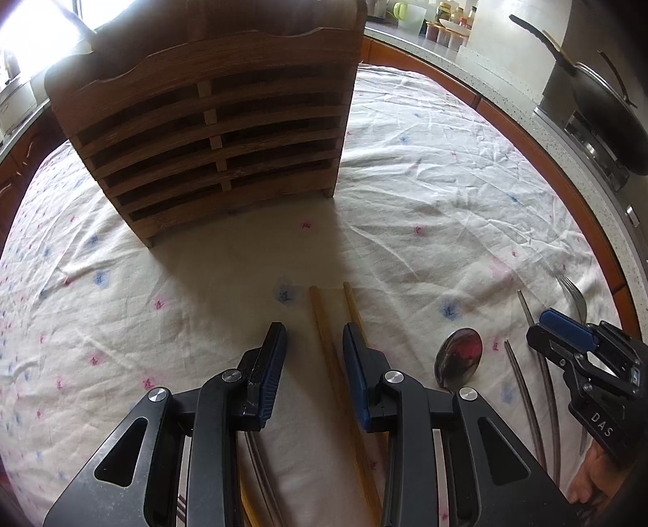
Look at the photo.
the depth at the surface at column 213, row 197?
137 mm.
the depth at the surface at column 395, row 118?
253 mm.
the depth at the surface at column 256, row 426?
62 mm.
the depth at the surface at column 297, row 208?
167 mm.
the depth at the surface at column 142, row 254?
138 mm.
the depth at the surface at column 304, row 133?
124 mm.
the depth at the surface at column 155, row 190?
113 mm.
